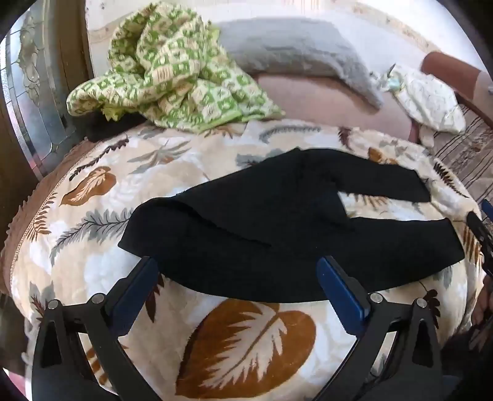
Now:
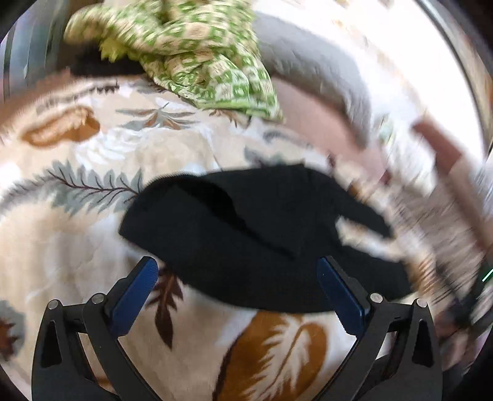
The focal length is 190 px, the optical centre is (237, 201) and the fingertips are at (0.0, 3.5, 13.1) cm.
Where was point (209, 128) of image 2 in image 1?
[196, 152]
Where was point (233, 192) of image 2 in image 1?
[200, 200]
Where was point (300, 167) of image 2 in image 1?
[295, 153]
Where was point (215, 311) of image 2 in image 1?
[189, 296]
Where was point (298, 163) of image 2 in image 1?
[292, 149]
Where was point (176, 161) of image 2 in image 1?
[163, 190]
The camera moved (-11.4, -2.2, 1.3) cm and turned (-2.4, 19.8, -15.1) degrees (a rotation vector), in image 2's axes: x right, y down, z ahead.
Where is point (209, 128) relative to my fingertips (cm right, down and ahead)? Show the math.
Same point in image 1: (196, 152)
Lens distortion: small
With the camera's turn undone = (196, 152) rotated by (2.4, -19.8, 15.1) degrees = (137, 116)
Shift in x = 137 - 209 = -72 px
Pixels from centre = 137 - 237 = -100 px
Depth = (focal length · move right - pixels from centre · move ahead) / shift = (190 · (-11.4) - (-100) · 1.3) / (-72) = (-2166 - (-130)) / (-72) = -2036 / (-72) = 28.3 cm
Right of the camera ≈ -4.4 cm
Down from the camera ≈ -11.6 cm
From the fingertips = (right, down, depth) - fingertips = (-4.4, -11.6, 28.3) - (0.0, 3.5, 13.1) = (-4.4, -15.1, 15.2) cm
Would the fingertips close on that exact spot? no
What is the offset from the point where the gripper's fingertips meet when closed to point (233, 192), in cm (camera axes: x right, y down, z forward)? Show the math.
Same point in image 1: (200, 200)
Lens distortion: small
With the camera's turn undone = (200, 200) rotated by (2.4, -19.8, 15.1) degrees = (127, 171)
Shift in x = 127 - 233 = -106 px
Pixels from centre = 127 - 237 = -110 px
Depth = (focal length · move right - pixels from centre · move ahead) / shift = (190 · (-11.4) - (-110) · 1.3) / (-106) = (-2166 - (-143)) / (-106) = -2023 / (-106) = 19.1 cm
Right of the camera = (x - centre x) · depth / focal length = (233 - 237) · 19.1 / 190 = -0.4 cm
Down from the camera = (y - centre y) · depth / focal length = (192 - 201) · 19.1 / 190 = -0.9 cm
From the fingertips = (right, down, depth) - fingertips = (-0.4, -0.9, 19.1) - (0.0, 3.5, 13.1) = (-0.4, -4.4, 6.0) cm
Would the fingertips close on that exact spot? no
